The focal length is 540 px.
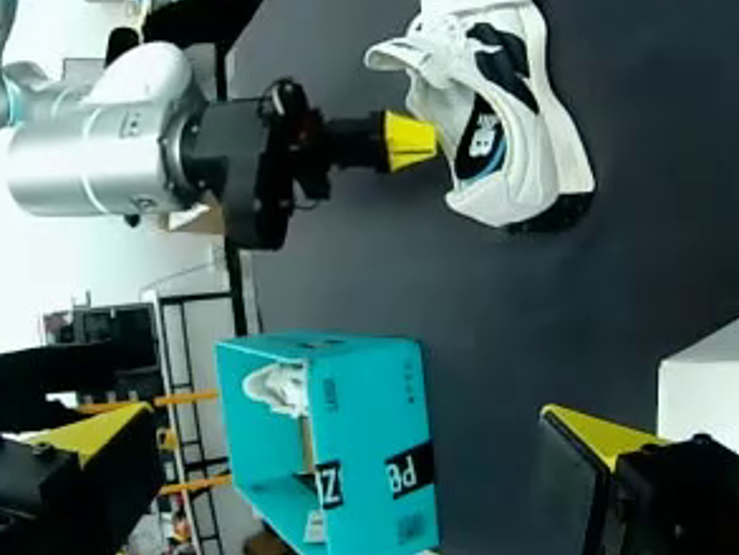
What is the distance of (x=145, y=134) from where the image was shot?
37.0 cm

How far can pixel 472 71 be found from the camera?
0.392 metres

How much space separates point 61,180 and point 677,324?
1.674 ft

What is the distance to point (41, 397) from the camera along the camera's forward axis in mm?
1924

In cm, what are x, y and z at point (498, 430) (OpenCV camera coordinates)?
(13.7, 16.5, 54.3)

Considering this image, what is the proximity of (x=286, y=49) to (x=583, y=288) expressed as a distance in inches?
28.61

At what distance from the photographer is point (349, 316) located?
2.624 ft

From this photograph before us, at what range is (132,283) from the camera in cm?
320.8

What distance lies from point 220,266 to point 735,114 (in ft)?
11.401

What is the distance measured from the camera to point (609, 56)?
1.240 feet

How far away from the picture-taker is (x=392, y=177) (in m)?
0.668

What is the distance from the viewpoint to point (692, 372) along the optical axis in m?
0.219

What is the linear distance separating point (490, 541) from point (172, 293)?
314.5 centimetres

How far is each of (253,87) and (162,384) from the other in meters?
2.178

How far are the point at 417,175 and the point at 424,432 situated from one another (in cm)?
31.6

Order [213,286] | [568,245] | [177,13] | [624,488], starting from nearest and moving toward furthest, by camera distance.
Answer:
[624,488] < [568,245] < [177,13] < [213,286]

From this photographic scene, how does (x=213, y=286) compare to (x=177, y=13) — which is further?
(x=213, y=286)

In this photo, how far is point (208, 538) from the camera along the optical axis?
131.52 inches

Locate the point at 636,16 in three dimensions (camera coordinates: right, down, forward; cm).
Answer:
(21.5, -19.9, 34.6)

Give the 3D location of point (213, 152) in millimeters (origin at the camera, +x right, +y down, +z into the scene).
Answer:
(-115, -90, 371)

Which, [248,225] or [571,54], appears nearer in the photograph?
[248,225]

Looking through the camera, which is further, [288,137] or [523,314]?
[523,314]

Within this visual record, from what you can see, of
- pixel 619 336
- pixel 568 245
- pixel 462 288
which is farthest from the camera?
pixel 462 288
